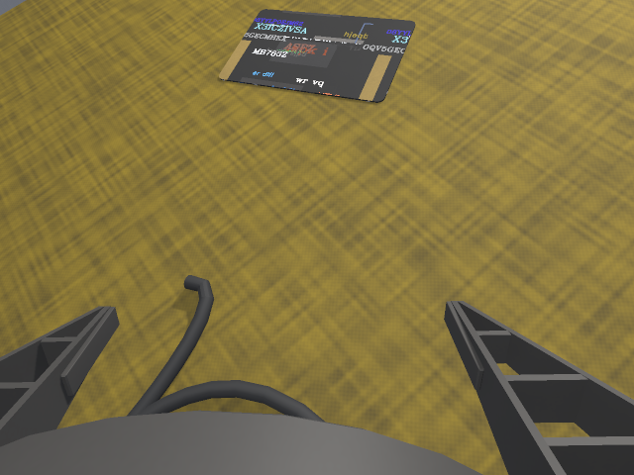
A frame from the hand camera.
Input: Tell me how far into the scene the card at (320,53) sits, measured from the camera.
Output: The camera is 213 mm from the card at (320,53).
Input: depth from camera for the point at (110,32)
Output: The depth is 258 mm.
Input: What's the distance between the card at (320,53) and the point at (44,16)?
Output: Roughly 196 mm in a straight line.
Input: Out of the point at (12,195) and the point at (173,296), which is closer in?
Output: Closer: the point at (173,296)
Input: depth of the point at (309,34)
Output: 222 mm, roughly.
Input: How far does the point at (309,34) sit from the point at (12,195)?
Output: ~163 mm
